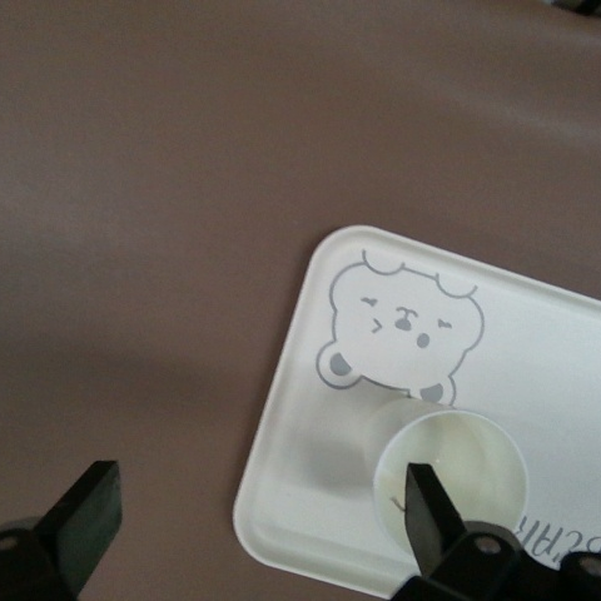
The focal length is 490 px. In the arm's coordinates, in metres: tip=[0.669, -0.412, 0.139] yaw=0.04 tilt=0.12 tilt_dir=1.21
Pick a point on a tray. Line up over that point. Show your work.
Tray: at (590, 377)
Going straight down, the gripper lands at: (267, 410)
Offset right in the image ≈ 0.214 m
Offset up in the image ≈ 0.014 m
Image right, in the arm's axes = (cos(yaw), sin(yaw)) = (cos(0.04), sin(0.04)) = (0.999, 0.040)
Image up, in the arm's axes = (-sin(yaw), cos(yaw)) = (-0.040, 0.999)
Move = offset right × image right + offset up × image up = 0.214 × (0.999, 0.040) + 0.014 × (-0.040, 0.999) = (0.213, 0.023) m
New position = tip + move = (0.669, -0.412) + (0.213, 0.023) = (0.882, -0.389) m
Distance to move = √(0.213² + 0.023²) = 0.214 m
Already lined up (within 0.02 m)? 0.214 ≥ 0.02, so no
